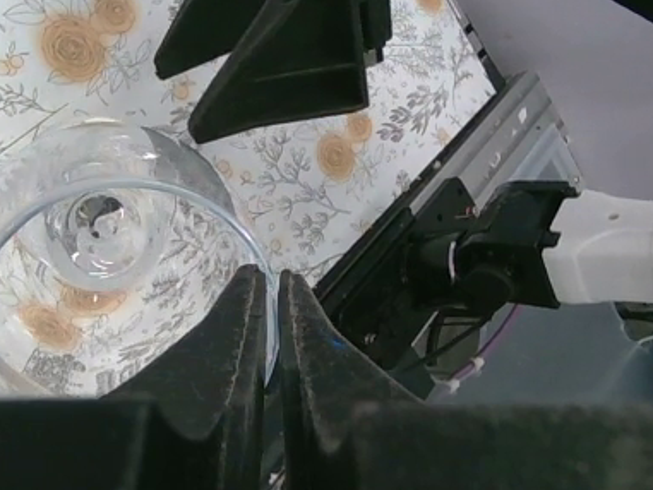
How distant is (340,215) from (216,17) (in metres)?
0.233

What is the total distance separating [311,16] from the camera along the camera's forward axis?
26.8 cm

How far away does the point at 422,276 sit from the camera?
55.1cm

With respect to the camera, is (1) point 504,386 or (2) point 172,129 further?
(1) point 504,386

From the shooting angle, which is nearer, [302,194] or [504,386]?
[302,194]

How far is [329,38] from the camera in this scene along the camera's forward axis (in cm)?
27.8

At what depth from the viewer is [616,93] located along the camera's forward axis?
0.698 metres

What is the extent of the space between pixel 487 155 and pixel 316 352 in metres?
0.604

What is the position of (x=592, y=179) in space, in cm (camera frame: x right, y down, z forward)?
(30.3, -7.6, 78.6)

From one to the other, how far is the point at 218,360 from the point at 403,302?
1.561 feet

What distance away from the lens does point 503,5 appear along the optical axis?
2.293ft

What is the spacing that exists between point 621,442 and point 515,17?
0.734 meters

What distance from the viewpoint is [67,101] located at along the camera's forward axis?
1.325 ft

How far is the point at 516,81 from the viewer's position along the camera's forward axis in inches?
28.36

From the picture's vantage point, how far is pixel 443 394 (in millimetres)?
589

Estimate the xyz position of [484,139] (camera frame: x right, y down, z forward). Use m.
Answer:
(0.155, -0.104, 0.669)

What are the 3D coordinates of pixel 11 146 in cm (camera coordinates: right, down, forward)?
(-18.5, -5.8, 37.9)

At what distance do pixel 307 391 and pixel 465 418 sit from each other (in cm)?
4.5

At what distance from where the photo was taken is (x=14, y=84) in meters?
0.383

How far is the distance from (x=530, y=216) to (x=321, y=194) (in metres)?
0.156

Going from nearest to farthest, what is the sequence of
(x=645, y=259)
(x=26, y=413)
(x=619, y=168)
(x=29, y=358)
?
(x=26, y=413) → (x=29, y=358) → (x=645, y=259) → (x=619, y=168)

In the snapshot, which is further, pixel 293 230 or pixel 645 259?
pixel 293 230

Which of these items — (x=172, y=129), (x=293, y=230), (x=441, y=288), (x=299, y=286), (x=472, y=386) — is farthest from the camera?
(x=472, y=386)
